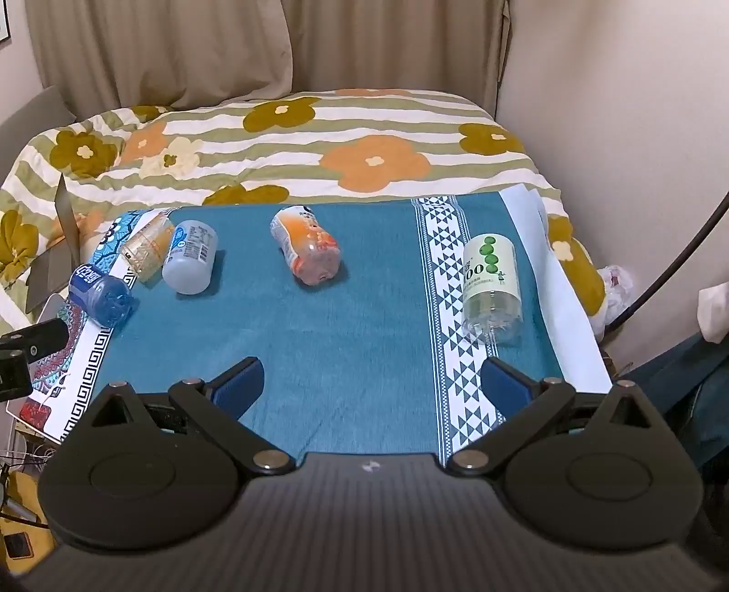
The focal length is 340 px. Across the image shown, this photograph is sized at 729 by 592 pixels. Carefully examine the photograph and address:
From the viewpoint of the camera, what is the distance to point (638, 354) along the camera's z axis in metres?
0.65

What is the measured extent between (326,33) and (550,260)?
1335mm

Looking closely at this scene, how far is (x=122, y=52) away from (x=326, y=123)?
1.14m

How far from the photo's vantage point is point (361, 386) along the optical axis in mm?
315

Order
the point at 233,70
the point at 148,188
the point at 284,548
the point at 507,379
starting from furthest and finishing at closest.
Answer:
the point at 233,70, the point at 148,188, the point at 507,379, the point at 284,548

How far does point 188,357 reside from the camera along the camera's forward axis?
1.080ft

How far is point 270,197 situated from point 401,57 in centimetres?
95.1

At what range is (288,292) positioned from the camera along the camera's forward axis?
385 millimetres

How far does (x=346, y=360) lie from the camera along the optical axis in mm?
332

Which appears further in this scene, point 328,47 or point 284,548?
point 328,47

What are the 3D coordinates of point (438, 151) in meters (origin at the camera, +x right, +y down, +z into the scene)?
(0.198, -0.376, 0.912)

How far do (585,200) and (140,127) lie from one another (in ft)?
5.77

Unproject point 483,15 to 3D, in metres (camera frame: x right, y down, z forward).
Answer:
(0.481, -1.127, 1.037)

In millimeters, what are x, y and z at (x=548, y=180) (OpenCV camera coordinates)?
(621, -355, 1021)

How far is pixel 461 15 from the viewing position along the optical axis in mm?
1056

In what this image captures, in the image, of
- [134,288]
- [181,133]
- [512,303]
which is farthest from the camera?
[181,133]

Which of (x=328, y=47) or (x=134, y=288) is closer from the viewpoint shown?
(x=134, y=288)

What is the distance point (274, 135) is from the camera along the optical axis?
978 mm

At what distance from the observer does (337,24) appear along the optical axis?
109.4cm

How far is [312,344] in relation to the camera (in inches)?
13.53

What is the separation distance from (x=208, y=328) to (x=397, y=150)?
752 mm

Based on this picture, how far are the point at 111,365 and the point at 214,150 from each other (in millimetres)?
865
